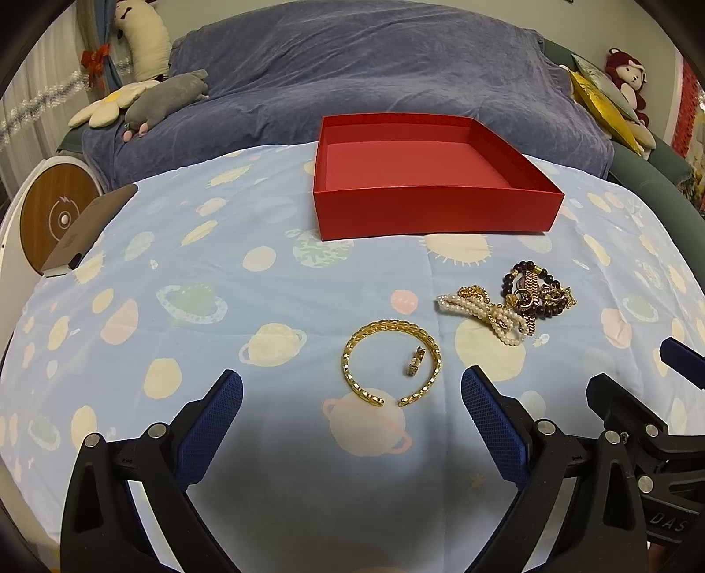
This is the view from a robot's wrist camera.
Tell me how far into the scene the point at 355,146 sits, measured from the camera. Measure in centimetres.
approx. 36.0 centimetres
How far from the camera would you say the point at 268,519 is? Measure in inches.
approx. 4.1 inches
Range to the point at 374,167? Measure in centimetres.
approx. 31.5 centimetres
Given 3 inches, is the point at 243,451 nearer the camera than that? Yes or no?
no
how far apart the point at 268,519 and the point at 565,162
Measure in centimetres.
approx. 119.6 centimetres
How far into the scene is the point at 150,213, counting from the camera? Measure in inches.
approx. 11.6 inches
